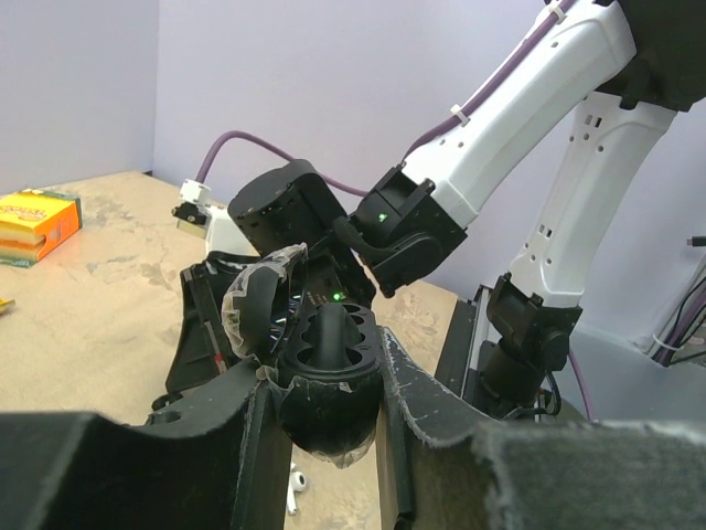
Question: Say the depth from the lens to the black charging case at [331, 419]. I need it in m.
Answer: 0.09 m.

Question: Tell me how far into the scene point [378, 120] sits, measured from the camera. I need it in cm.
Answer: 74 cm.

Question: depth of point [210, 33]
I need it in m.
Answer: 0.78 m.

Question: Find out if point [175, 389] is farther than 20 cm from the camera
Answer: Yes.

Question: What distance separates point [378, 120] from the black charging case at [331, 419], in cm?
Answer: 71 cm.

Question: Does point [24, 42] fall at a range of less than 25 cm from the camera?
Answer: No.

